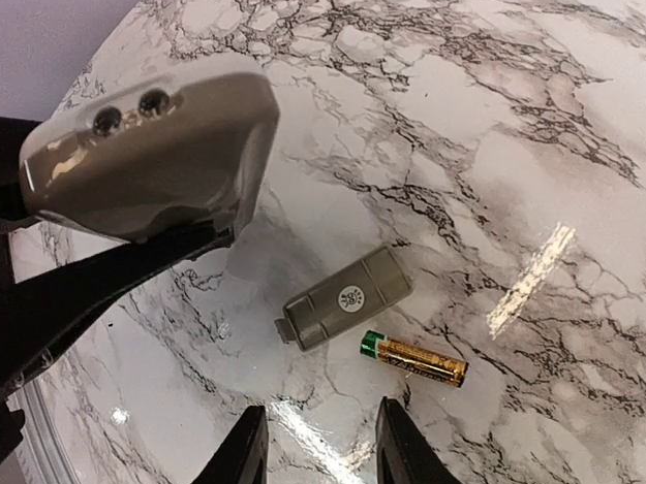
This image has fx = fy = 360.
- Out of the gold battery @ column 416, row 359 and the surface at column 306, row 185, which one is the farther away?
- The surface at column 306, row 185.
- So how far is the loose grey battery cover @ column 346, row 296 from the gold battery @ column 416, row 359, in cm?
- Around 4.0 centimeters.
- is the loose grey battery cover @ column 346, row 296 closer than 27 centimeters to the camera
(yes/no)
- Yes.
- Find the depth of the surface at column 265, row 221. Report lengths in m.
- Around 0.178 meters.
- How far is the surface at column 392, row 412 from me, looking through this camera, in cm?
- Around 8.5 centimeters.
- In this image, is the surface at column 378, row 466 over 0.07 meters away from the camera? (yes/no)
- Yes.
